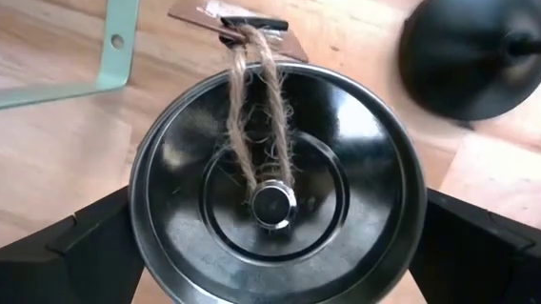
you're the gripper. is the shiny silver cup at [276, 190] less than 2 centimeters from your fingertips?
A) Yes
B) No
B
